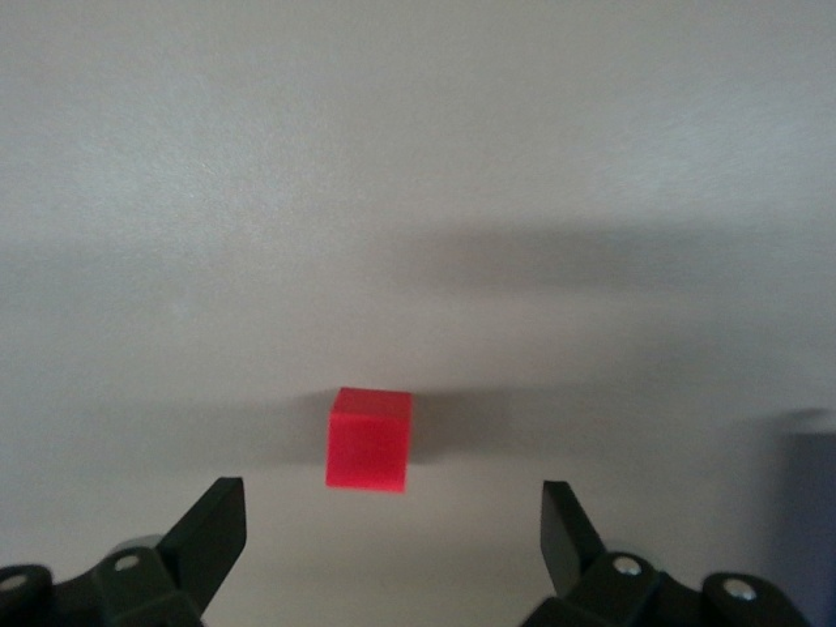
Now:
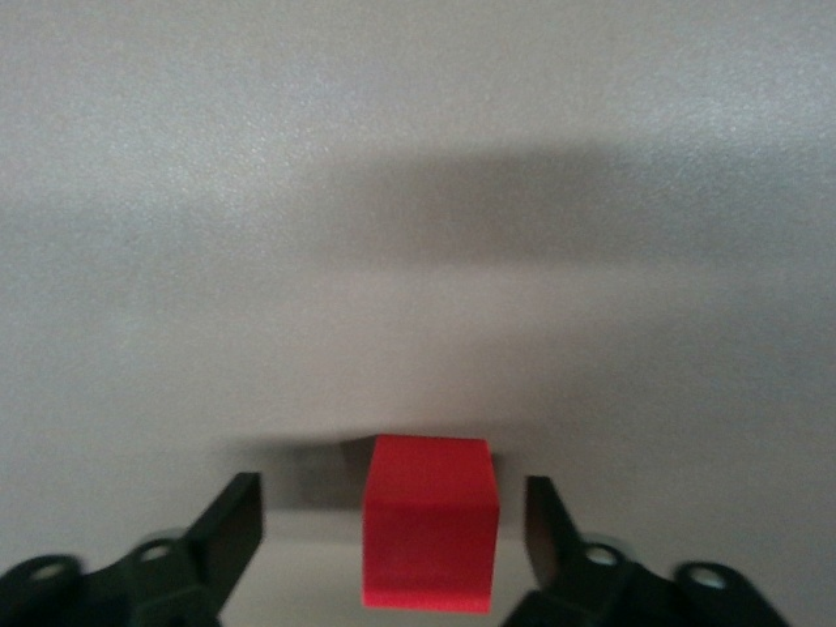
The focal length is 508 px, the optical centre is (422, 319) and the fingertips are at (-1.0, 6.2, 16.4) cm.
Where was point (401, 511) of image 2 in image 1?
[352, 425]
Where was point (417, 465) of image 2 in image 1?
[364, 401]
